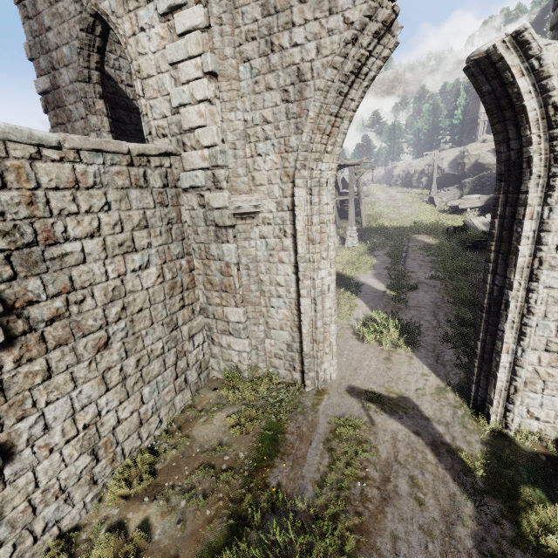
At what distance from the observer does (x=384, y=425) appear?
5984mm

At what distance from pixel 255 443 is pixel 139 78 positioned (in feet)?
28.0

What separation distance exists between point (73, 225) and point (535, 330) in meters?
8.26

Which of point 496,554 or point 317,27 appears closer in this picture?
point 496,554

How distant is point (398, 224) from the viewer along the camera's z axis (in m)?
21.2

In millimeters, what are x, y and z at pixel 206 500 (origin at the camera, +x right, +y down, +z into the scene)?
(-1323, 4032, 5070)

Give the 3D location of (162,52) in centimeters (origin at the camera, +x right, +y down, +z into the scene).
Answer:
(-248, -481, 593)

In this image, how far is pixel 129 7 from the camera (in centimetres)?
596

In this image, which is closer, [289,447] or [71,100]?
[289,447]

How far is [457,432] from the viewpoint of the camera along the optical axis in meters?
5.61

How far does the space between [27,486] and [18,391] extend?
1.55 metres

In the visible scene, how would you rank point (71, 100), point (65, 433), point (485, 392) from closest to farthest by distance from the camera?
point (65, 433), point (485, 392), point (71, 100)

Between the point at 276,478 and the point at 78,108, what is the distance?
10.1m

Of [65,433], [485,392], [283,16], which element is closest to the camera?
[65,433]

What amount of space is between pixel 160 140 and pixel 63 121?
12.2 ft

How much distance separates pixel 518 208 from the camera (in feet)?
15.0

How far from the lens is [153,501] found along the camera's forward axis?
524cm

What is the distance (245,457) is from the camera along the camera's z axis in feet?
19.1

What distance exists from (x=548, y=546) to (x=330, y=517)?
121 inches

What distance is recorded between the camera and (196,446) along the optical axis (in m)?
6.19

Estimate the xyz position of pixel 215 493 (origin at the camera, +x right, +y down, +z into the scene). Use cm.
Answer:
(-119, 403, 523)

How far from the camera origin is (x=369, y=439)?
18.7 feet

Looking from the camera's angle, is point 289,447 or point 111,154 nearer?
point 111,154
